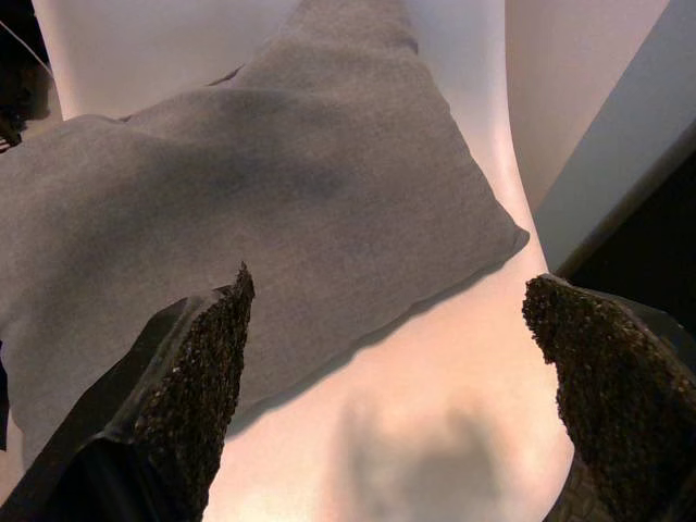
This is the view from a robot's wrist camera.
Input: The surface at (470, 310) vs the surface at (315, 81), which is nearer the lens?
Output: the surface at (315, 81)
Input: Is the surface at (233, 346) nearer to the camera than the surface at (245, 159), or the other way round?
Output: the surface at (233, 346)
Input: How far does the surface at (245, 159) sit from the surface at (315, 81)? A rough figure will do. Spell it out.
Output: eight centimetres
Input: Find the distance between the surface at (233, 346) and the surface at (198, 89). A rough figure will do. Spell it out.
Output: twenty-eight centimetres
Input: Camera distance of the surface at (198, 89)? A rough figure will do. Spell it out.
Output: thirty-two centimetres
Input: For the surface at (248, 87) and the surface at (156, 470), whose distance to the camera is larger?
Output: the surface at (248, 87)
Input: What's the distance between the surface at (470, 310) and the surface at (156, 470)? A rough figure will do. Spell it out.
Output: thirty-four centimetres
